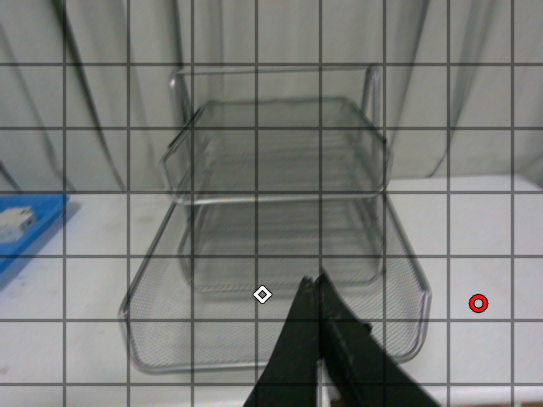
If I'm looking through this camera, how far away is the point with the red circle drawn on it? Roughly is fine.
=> Around 435 millimetres
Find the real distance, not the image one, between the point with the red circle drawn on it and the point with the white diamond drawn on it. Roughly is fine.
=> Around 283 millimetres
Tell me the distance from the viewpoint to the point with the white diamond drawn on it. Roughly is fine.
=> Around 461 millimetres
